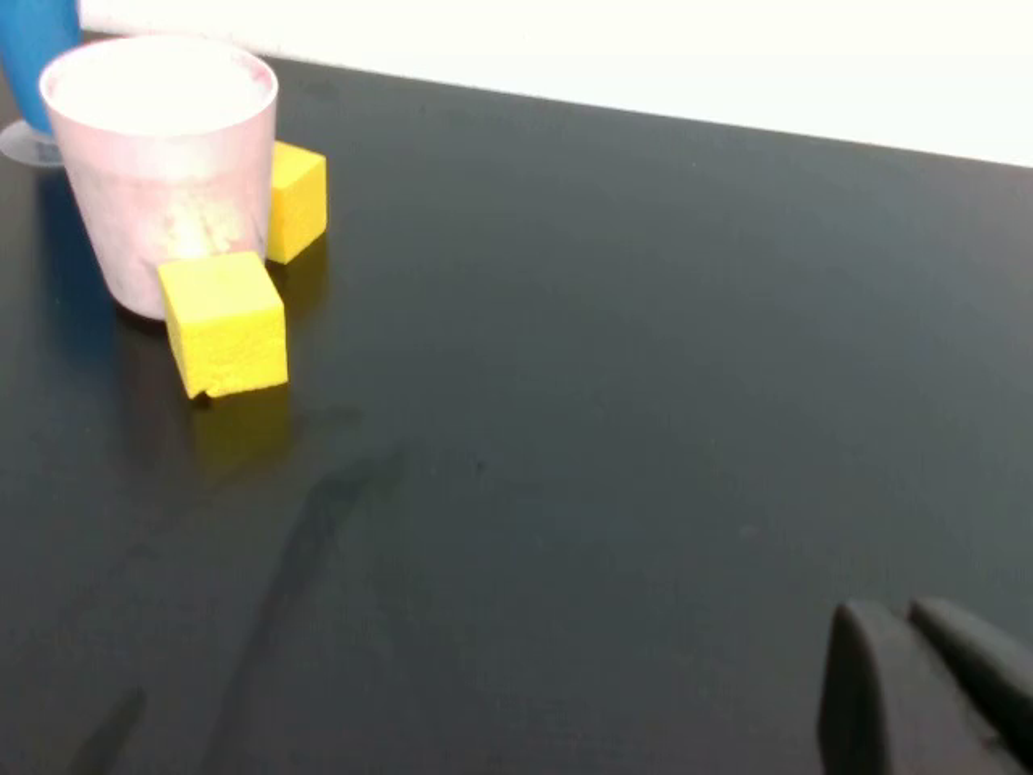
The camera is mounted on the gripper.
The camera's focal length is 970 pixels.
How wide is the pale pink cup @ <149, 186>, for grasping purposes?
7.1 cm wide.
